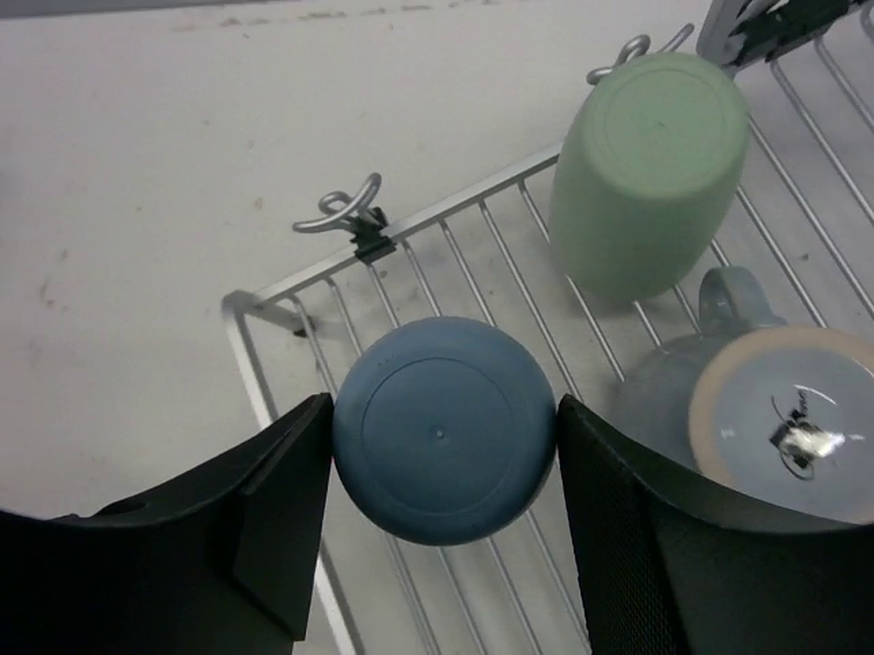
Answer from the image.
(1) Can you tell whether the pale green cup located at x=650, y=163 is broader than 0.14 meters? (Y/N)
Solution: N
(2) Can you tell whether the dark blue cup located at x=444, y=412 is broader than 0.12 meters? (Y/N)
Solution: N
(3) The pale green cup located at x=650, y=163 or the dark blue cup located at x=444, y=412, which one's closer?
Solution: dark blue cup
